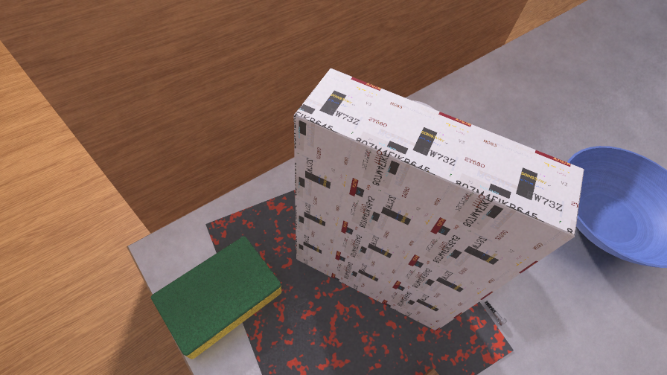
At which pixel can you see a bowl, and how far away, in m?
(623, 204), 0.529 m

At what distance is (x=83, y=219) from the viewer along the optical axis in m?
1.12

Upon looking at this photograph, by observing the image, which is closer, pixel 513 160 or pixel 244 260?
pixel 513 160

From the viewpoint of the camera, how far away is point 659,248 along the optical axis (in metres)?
0.48

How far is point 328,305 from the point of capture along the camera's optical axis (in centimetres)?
42.3

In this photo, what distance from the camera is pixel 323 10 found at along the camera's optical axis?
81.8 cm

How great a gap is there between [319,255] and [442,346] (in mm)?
168

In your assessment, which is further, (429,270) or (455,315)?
(455,315)

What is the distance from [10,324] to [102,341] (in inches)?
9.57

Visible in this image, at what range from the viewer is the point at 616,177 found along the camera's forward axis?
21.15 inches

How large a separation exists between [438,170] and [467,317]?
275 millimetres

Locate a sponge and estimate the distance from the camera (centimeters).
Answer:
(216,297), 38.9 centimeters

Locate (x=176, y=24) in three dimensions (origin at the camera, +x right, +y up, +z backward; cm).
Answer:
(-26.8, 27.8, -63.5)

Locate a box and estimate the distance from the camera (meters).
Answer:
(420, 200), 0.246 meters

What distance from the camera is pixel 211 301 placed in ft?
1.27

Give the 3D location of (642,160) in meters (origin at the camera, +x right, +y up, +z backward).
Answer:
(0.434, 0.038, -0.520)

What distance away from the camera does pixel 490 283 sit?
11.24 inches

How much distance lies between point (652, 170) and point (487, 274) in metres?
0.42

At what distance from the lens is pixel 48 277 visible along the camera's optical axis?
102.1 cm

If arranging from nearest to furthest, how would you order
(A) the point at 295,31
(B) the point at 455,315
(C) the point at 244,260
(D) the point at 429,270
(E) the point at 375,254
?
(D) the point at 429,270, (E) the point at 375,254, (B) the point at 455,315, (C) the point at 244,260, (A) the point at 295,31
